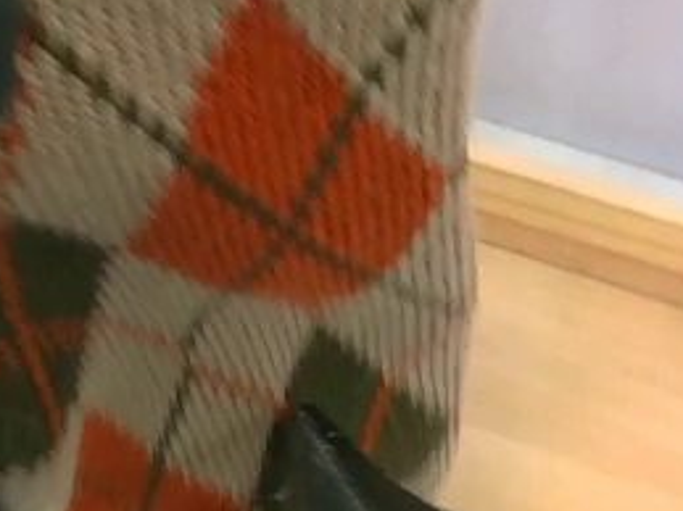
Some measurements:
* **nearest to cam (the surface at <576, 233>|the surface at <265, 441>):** The surface at <265, 441>.
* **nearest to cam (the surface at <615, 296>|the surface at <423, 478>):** The surface at <423, 478>.
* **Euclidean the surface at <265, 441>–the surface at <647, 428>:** 37.7 cm.
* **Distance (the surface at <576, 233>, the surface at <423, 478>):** 39.4 cm.
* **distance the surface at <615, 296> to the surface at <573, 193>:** 5.9 cm.
